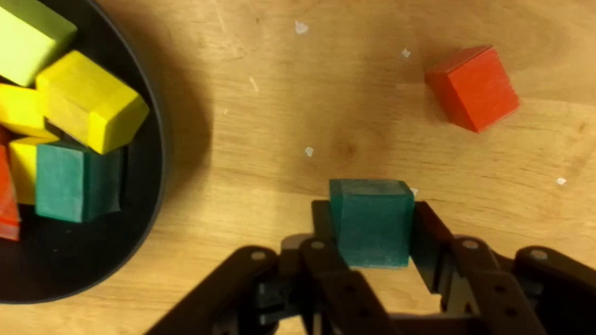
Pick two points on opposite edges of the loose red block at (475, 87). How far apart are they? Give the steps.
Actual span ≈ 4.3 cm
Edge pixels: (441, 108), (504, 70)
Span in the image = √((504 - 441)² + (108 - 70)²) = 74 px
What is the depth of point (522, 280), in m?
0.12
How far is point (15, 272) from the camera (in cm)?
22.2
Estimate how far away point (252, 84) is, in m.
0.24
